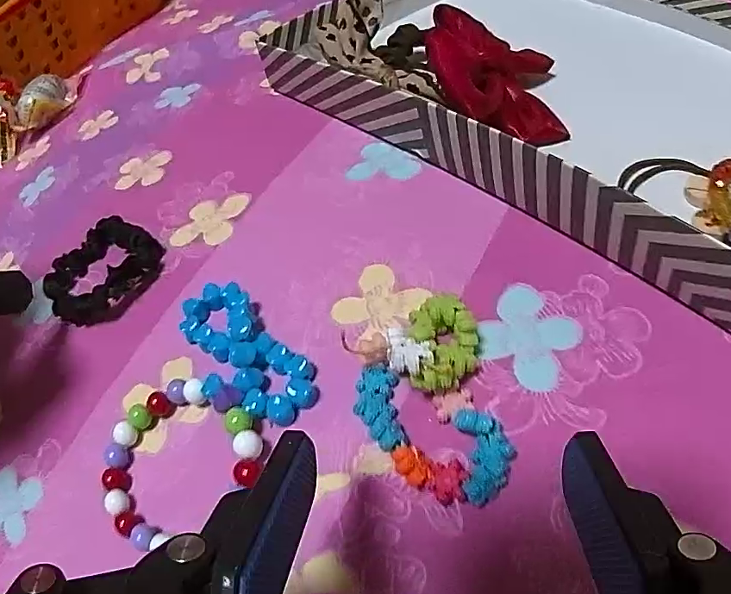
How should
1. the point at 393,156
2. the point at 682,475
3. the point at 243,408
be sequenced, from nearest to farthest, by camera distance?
the point at 682,475, the point at 243,408, the point at 393,156

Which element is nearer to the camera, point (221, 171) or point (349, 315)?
point (349, 315)

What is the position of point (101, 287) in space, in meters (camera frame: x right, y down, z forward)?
(-0.121, -0.005, 0.221)

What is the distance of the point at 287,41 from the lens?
30.8cm

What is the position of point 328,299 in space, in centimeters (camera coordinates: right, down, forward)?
(-1.4, 0.1, 20.4)

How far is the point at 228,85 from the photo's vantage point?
34.5 cm

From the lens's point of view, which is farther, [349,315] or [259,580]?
[349,315]

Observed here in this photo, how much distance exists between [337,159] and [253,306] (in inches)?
3.60

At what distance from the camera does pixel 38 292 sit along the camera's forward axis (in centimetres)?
25.4

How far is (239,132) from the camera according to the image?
0.299 meters

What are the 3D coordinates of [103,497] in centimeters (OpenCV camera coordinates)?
(-9.9, 7.3, 17.0)

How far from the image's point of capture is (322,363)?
0.610 ft

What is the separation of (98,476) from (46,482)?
0.030m

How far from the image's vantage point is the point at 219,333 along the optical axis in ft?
0.647

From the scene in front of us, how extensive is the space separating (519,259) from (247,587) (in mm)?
157

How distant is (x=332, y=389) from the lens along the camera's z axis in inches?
7.05

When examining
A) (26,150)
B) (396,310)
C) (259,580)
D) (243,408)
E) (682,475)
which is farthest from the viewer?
(26,150)

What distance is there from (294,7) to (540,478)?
1.452 ft

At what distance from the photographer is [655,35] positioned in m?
0.283

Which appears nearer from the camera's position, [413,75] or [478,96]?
[478,96]

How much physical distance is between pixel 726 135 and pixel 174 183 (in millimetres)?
296

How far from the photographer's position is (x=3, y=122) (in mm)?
384

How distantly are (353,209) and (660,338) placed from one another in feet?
0.451
